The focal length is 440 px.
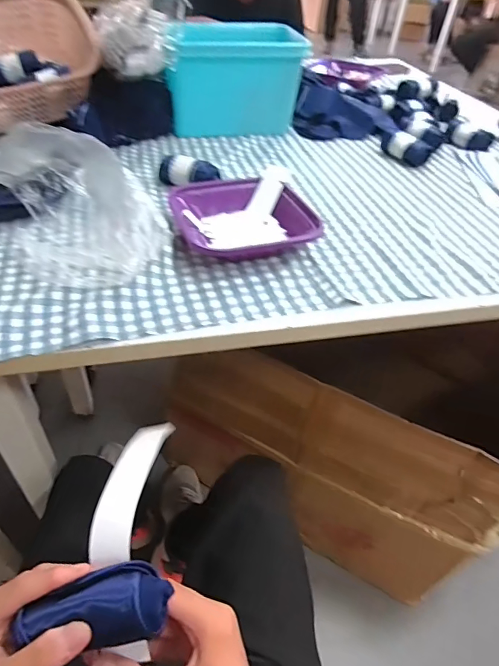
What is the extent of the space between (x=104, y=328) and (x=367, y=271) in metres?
0.34

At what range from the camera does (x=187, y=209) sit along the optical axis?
628 millimetres

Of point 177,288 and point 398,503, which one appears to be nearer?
point 177,288

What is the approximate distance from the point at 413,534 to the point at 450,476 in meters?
0.19

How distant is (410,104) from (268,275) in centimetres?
71.6

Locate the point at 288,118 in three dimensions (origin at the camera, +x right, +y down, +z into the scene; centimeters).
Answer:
(7.6, -43.7, 91.4)

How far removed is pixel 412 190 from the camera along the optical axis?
77.3cm

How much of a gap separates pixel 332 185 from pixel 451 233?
8.14 inches

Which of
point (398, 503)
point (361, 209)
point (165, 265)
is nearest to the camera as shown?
point (165, 265)

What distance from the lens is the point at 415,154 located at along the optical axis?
0.83m

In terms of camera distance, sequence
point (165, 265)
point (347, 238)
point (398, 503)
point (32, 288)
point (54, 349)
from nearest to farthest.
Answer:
point (54, 349) < point (32, 288) < point (165, 265) < point (347, 238) < point (398, 503)

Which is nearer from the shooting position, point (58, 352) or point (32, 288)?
point (58, 352)

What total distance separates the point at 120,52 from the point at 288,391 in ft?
2.13

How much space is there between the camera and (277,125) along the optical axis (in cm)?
91.6

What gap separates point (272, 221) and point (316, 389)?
0.30 meters

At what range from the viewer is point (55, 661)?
244 millimetres

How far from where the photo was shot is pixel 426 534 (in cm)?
83.1

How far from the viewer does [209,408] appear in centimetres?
91.4

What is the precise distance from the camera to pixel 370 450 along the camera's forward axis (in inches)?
30.56

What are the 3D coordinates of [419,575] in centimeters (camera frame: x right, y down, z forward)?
(34.7, 49.7, 90.7)

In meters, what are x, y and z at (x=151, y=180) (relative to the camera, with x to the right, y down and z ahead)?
(-0.165, -0.253, 0.727)

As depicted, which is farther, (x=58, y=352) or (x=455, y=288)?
(x=455, y=288)

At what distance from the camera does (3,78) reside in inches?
30.76
